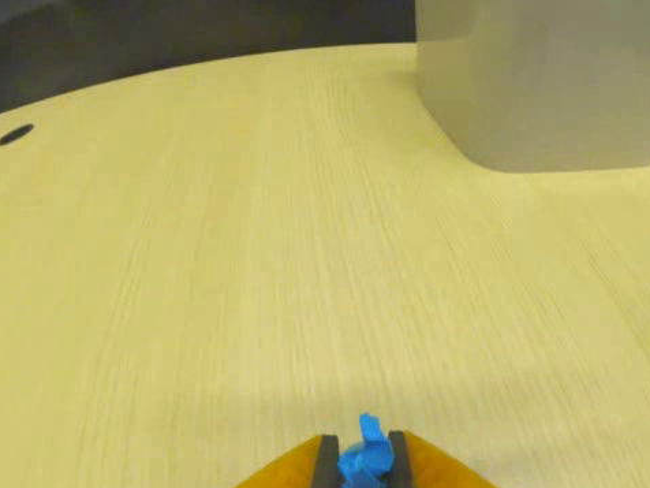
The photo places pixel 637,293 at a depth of 0.194 m.
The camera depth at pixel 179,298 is 0.223 m.
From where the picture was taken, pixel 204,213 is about 0.282 m away.
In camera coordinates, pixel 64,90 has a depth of 0.644 m.
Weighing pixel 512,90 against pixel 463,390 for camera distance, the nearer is pixel 463,390.
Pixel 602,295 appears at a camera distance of 0.196 m.
